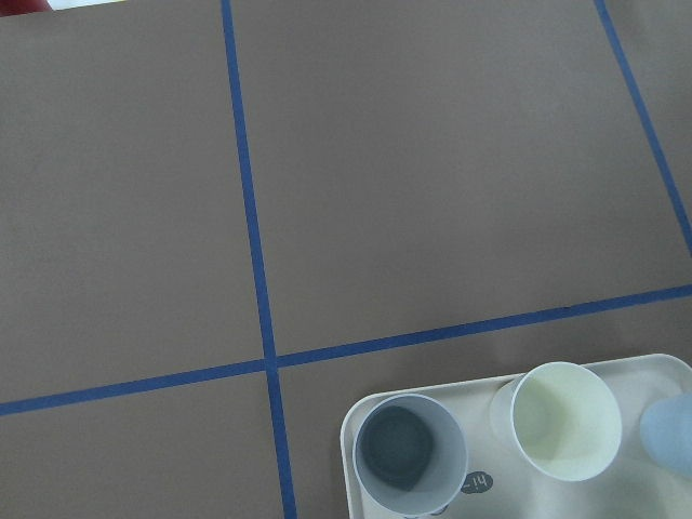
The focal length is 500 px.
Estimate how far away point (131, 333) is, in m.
0.433
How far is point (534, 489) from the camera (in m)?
0.403
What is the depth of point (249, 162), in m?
0.481
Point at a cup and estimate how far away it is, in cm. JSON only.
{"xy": [556, 413], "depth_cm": 41.8}
